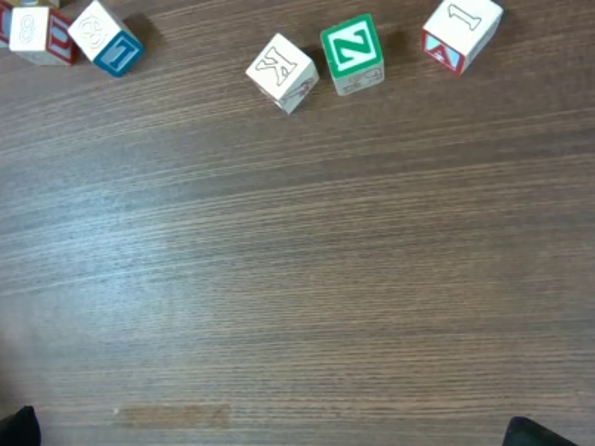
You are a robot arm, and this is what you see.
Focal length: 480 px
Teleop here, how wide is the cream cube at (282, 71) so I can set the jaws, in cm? 3.9 cm
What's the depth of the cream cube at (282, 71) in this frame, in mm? 280 mm
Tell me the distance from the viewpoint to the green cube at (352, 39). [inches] 10.6 in
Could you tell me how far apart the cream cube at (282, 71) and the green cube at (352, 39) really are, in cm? 4.3 cm
